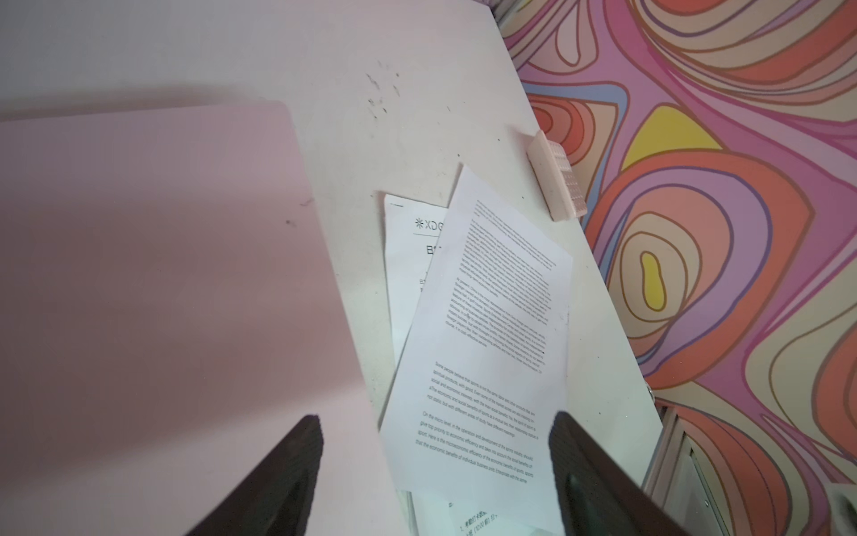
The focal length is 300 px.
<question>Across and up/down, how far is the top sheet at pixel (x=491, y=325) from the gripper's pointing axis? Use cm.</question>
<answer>right: 7 centimetres / down: 11 centimetres</answer>
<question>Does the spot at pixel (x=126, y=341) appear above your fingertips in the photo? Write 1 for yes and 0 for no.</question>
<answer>1</answer>
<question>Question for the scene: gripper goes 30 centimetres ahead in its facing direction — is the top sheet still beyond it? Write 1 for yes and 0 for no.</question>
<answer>0</answer>
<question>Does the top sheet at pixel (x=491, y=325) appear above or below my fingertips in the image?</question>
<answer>above</answer>
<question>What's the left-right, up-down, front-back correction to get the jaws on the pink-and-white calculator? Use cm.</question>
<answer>right: 17 centimetres / up: 0 centimetres / forward: 33 centimetres</answer>
